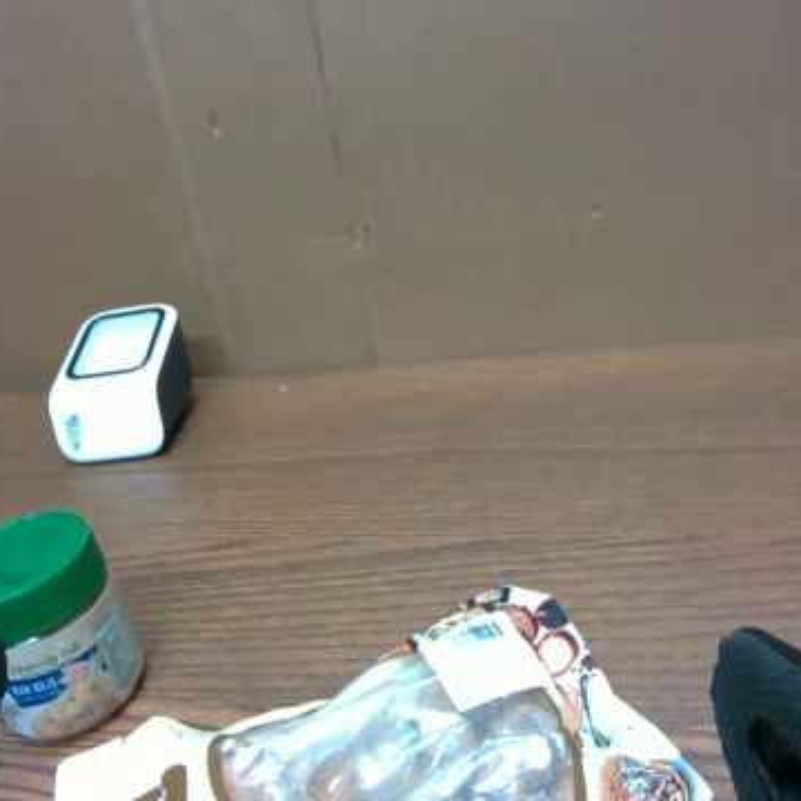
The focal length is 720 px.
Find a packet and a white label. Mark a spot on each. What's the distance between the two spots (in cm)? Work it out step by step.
Packet: at (483, 715), depth ≈ 26.1 cm
White label: at (483, 659), depth ≈ 28.4 cm
Offset across the image ≈ 1.3 cm
Depth offset = 28.4 − 26.1 = 2.3 cm
Distance = √(offset across the image² + depth offset²) = √(1.3² + 2.3²) = 2.6 cm
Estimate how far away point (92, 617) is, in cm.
31.5
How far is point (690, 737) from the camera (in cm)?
27.5
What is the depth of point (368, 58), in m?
0.539
